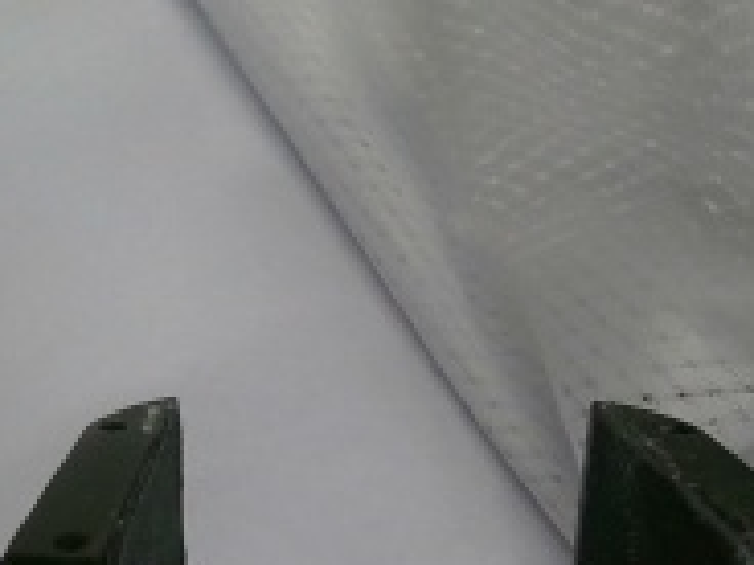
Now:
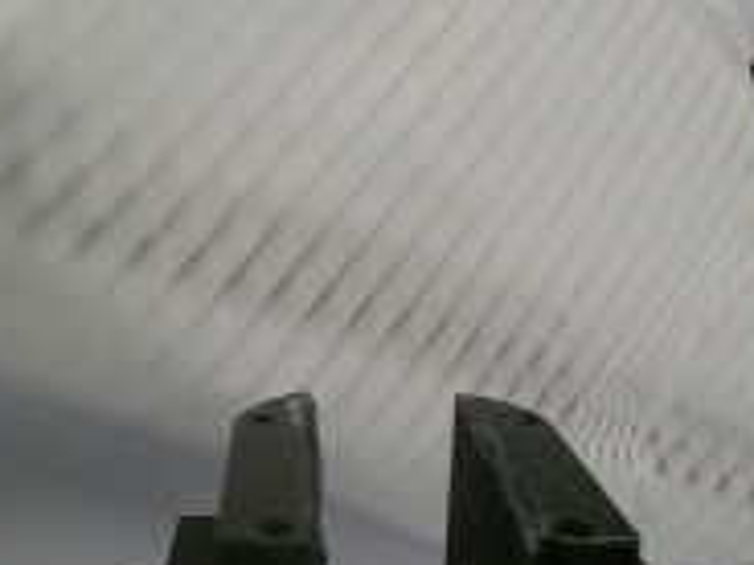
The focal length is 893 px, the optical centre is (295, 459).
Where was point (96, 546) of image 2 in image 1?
out of view
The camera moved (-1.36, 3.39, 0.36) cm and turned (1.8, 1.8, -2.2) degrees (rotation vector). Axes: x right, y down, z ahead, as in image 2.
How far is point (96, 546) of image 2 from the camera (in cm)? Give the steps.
Match in image 1: out of view, so can't triangulate
Depth by eye ≈ 15.2 cm
